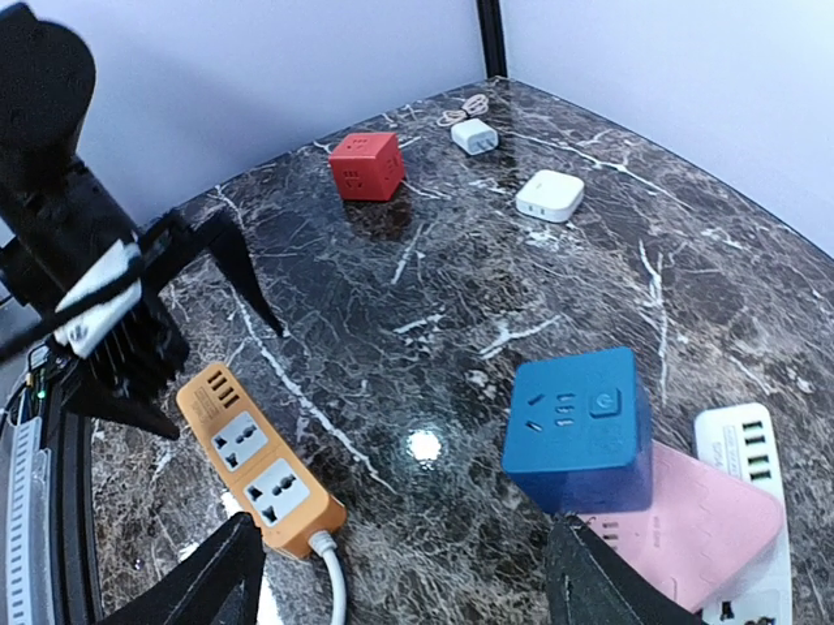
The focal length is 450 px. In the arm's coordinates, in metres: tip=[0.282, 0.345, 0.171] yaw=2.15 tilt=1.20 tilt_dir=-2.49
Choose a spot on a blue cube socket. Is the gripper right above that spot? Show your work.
Blue cube socket: pixel (577, 445)
Spot straight below the gripper: (458, 604)
Error right in the image ≈ 0.058 m
Error up in the image ≈ 0.049 m
Image right, in the arm's axes = (cos(yaw), sin(yaw)) = (cos(2.15), sin(2.15)) = (-0.547, 0.837)
Image up, in the arm's axes = (-sin(yaw), cos(yaw)) = (-0.837, -0.547)
Move = error right × image right + error up × image up = 0.058 × (-0.547, 0.837) + 0.049 × (-0.837, -0.547) = (-0.073, 0.022) m
New position = tip + move = (0.282, 0.345) + (-0.073, 0.022) = (0.209, 0.367) m
Length of the move = √((-0.073)² + 0.022²) = 0.076 m
Lined up (within 0.02 m)? 0.076 ≥ 0.02, so no
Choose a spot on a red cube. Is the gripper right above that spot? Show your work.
Red cube: pixel (366, 163)
Spot straight below the gripper: (458, 604)
Error right in the image ≈ -0.061 m
Error up in the image ≈ 0.391 m
Image right, in the arm's axes = (cos(yaw), sin(yaw)) = (cos(2.15), sin(2.15)) = (-0.547, 0.837)
Image up, in the arm's axes = (-sin(yaw), cos(yaw)) = (-0.837, -0.547)
Move = error right × image right + error up × image up = -0.061 × (-0.547, 0.837) + 0.391 × (-0.837, -0.547) = (-0.294, -0.265) m
New position = tip + move = (0.282, 0.345) + (-0.294, -0.265) = (-0.012, 0.080) m
Length of the move = √((-0.294)² + (-0.265)²) = 0.396 m
Lined up (within 0.02 m)? 0.396 ≥ 0.02, so no
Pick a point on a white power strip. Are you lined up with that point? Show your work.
White power strip: pixel (734, 436)
Spot straight below the gripper: (458, 604)
Error right in the image ≈ 0.167 m
Error up in the image ≈ 0.060 m
Image right, in the arm's axes = (cos(yaw), sin(yaw)) = (cos(2.15), sin(2.15)) = (-0.547, 0.837)
Image up, in the arm's axes = (-sin(yaw), cos(yaw)) = (-0.837, -0.547)
Move = error right × image right + error up × image up = 0.167 × (-0.547, 0.837) + 0.060 × (-0.837, -0.547) = (-0.142, 0.107) m
New position = tip + move = (0.282, 0.345) + (-0.142, 0.107) = (0.140, 0.452) m
Length of the move = √((-0.142)² + 0.107²) = 0.178 m
Lined up (within 0.02 m)? 0.178 ≥ 0.02, so no
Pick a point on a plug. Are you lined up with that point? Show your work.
Plug: pixel (276, 488)
Spot straight below the gripper: (458, 604)
Error right in the image ≈ -0.103 m
Error up in the image ≈ 0.066 m
Image right, in the arm's axes = (cos(yaw), sin(yaw)) = (cos(2.15), sin(2.15)) = (-0.547, 0.837)
Image up, in the arm's axes = (-sin(yaw), cos(yaw)) = (-0.837, -0.547)
Move = error right × image right + error up × image up = -0.103 × (-0.547, 0.837) + 0.066 × (-0.837, -0.547) = (0.001, -0.122) m
New position = tip + move = (0.282, 0.345) + (0.001, -0.122) = (0.283, 0.223) m
Length of the move = √(0.001² + (-0.122)²) = 0.122 m
Lined up (within 0.02 m)? 0.122 ≥ 0.02, so no
